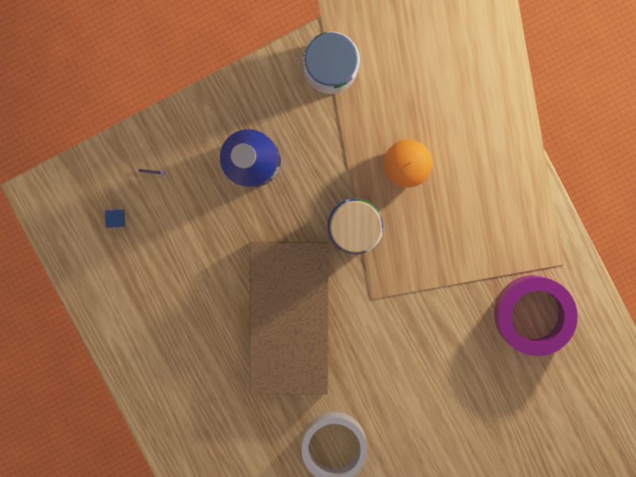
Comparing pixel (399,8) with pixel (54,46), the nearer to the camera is pixel (399,8).
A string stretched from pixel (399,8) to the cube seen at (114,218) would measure 51 cm.
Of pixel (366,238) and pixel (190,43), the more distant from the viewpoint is pixel (190,43).
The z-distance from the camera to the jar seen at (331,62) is 174 cm.
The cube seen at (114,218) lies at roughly 185 cm from the camera.
